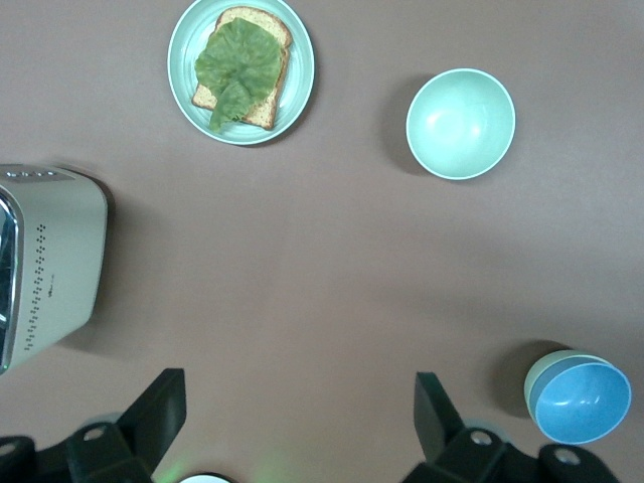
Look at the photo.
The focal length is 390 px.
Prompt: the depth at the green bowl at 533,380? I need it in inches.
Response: Approx. 22.0 inches

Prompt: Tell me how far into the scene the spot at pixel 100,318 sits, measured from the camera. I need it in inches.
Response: Approx. 25.0 inches

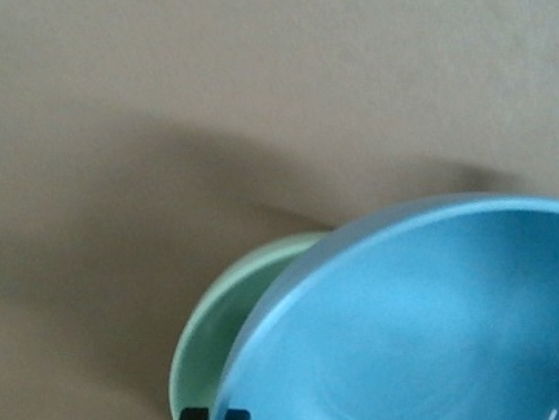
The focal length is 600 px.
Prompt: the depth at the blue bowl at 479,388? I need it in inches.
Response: Approx. 7.5 inches

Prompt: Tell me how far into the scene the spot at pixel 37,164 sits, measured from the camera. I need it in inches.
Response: Approx. 10.3 inches

